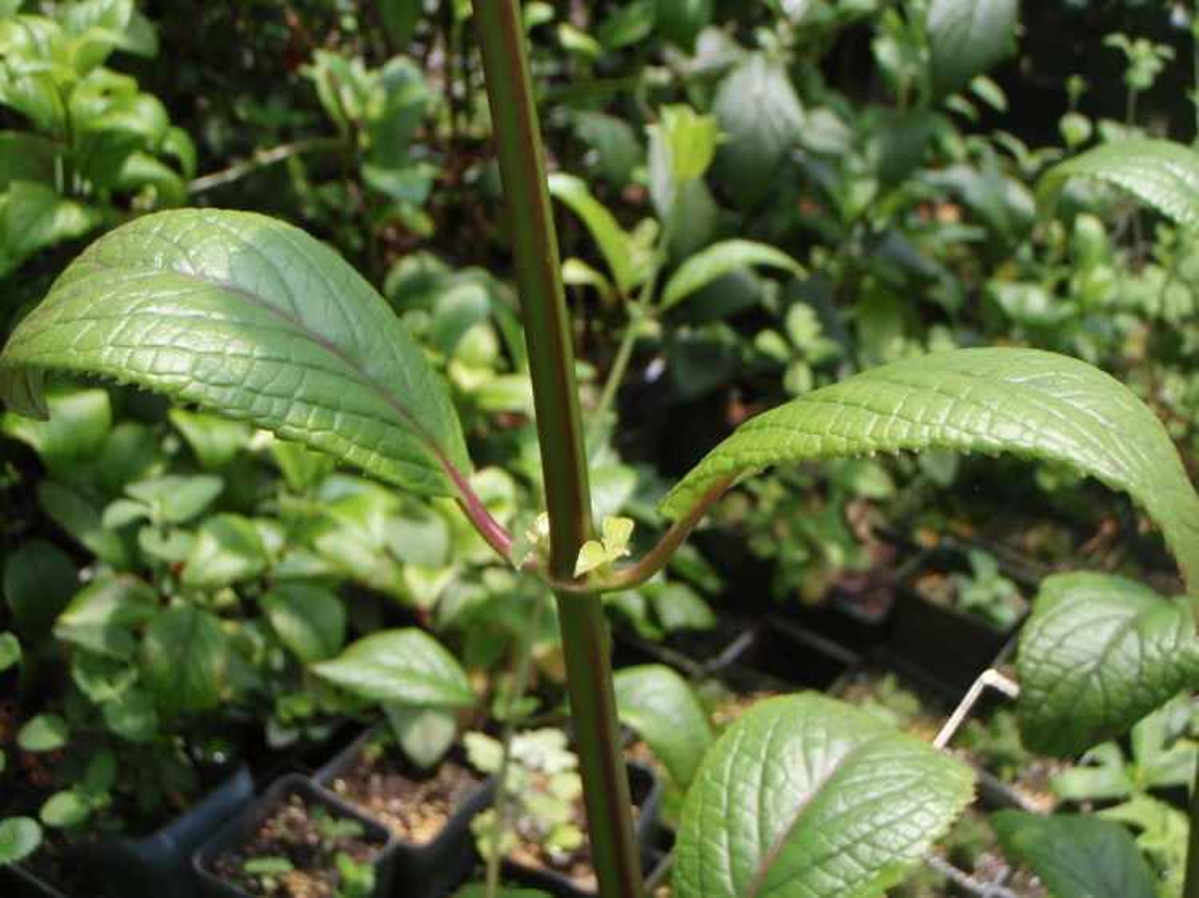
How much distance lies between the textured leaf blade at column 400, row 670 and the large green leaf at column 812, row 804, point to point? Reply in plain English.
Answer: It's about 17.9 centimeters.
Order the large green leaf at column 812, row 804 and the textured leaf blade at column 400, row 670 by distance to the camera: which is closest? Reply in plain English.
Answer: The large green leaf is closest.
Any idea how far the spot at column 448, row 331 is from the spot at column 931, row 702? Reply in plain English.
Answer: Estimated: 32.0 centimeters.
